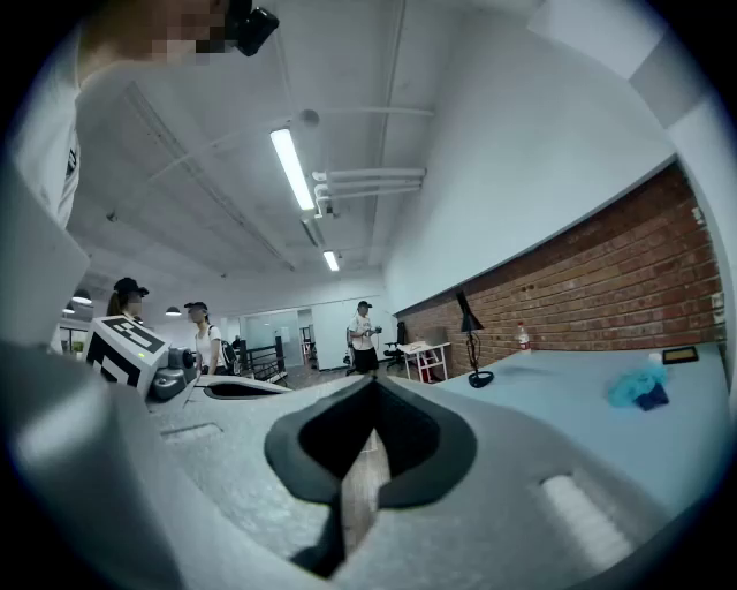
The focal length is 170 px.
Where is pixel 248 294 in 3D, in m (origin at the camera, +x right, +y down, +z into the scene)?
(-4.114, 0.045, 5.079)

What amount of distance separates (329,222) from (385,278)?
2543 mm

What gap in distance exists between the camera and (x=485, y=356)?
1501 mm

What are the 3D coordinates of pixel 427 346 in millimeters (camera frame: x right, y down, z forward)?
(791, 754, 2344)

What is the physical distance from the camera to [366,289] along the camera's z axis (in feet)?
17.371

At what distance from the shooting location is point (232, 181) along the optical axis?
1849 mm

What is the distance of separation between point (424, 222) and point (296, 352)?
17.862ft

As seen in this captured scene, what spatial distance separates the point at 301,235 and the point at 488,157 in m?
3.688

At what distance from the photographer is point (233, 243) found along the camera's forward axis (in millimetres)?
3399

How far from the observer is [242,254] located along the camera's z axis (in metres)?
3.937

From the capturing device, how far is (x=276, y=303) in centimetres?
511.0

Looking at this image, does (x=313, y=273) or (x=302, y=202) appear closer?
(x=302, y=202)

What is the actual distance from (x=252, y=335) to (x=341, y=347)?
345.4cm

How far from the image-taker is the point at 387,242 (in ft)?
13.261

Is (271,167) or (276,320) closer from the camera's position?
(271,167)

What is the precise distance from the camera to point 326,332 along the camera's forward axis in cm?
507.2

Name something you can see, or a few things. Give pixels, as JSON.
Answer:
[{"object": "lamp", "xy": [470, 342]}]

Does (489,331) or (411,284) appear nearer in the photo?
(489,331)
